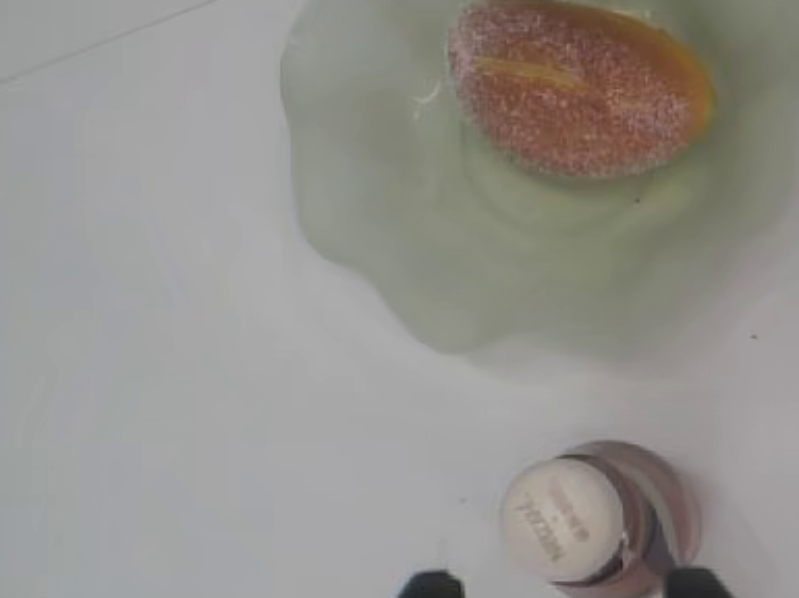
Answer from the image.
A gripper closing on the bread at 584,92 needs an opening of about 2.6 in.
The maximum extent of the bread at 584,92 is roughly 4.3 in.
